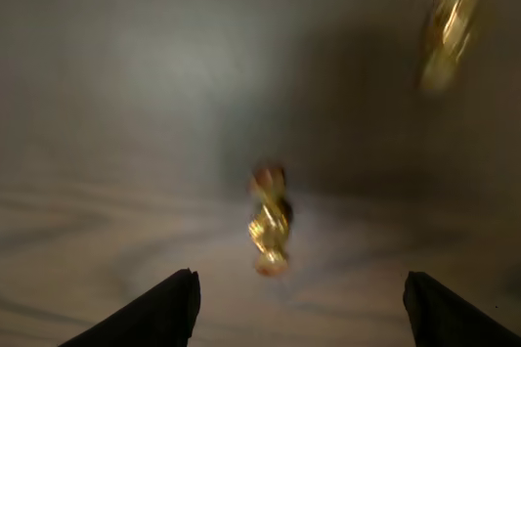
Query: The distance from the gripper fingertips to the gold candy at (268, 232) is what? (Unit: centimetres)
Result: roughly 7.2 cm
